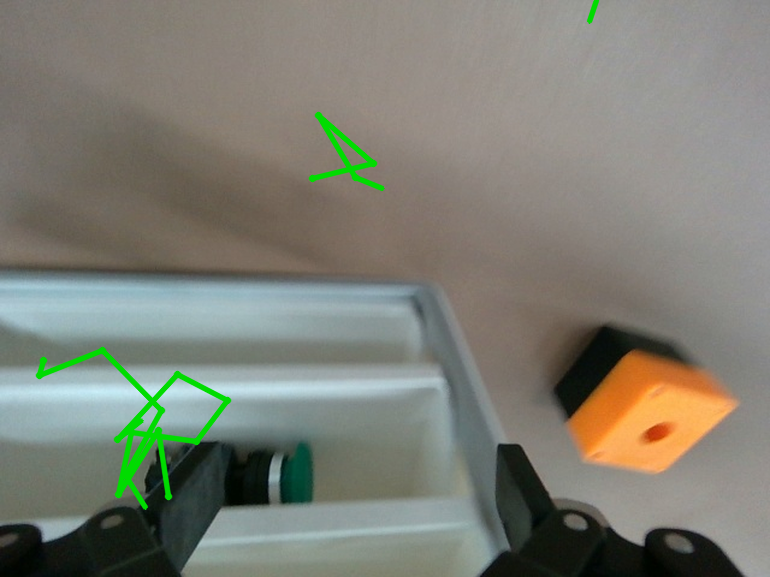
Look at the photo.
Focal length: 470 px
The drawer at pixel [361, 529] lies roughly 2.3 cm from the fingertips.
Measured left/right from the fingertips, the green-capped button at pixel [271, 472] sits 4.7 cm left.
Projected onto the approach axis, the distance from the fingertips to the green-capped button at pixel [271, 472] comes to 5.8 cm.
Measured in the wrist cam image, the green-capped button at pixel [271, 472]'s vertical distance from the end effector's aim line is 2.9 cm down.
